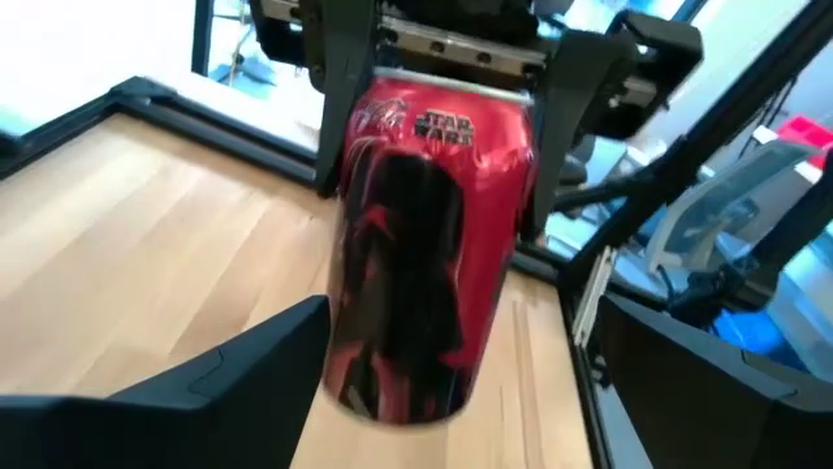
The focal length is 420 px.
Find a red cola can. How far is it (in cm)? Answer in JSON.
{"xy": [437, 171], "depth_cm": 10.6}
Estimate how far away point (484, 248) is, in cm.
11.6
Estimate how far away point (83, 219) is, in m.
0.445
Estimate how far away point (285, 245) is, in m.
0.535
